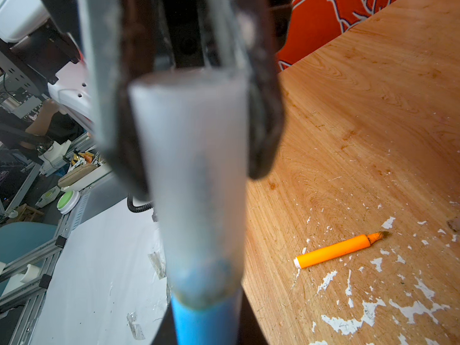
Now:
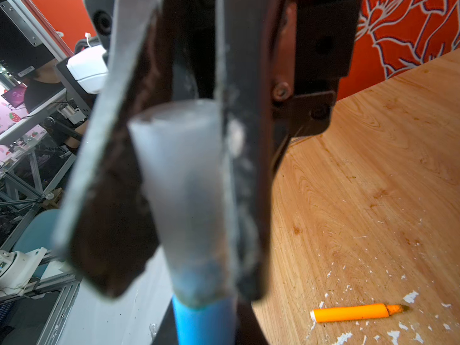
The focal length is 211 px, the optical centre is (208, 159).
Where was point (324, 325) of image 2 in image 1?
[308, 270]
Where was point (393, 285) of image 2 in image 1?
[371, 216]
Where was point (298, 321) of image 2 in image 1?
[283, 272]
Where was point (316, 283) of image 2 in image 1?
[297, 232]
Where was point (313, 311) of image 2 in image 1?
[296, 258]
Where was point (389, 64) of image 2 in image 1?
[344, 19]
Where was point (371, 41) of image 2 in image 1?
out of view
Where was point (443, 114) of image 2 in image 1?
[398, 53]
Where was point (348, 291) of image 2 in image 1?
[328, 231]
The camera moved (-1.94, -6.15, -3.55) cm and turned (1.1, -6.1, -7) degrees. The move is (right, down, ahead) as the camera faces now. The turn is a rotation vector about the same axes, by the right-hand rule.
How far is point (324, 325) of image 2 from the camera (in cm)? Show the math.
In image 1: (308, 270)
Lens distortion: small, but non-square pixels can throw off triangulation
Estimated depth ~ 31.3 cm
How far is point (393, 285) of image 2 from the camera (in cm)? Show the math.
In image 1: (371, 216)
Lens distortion: small, but non-square pixels can throw off triangulation
Estimated depth ~ 30.7 cm
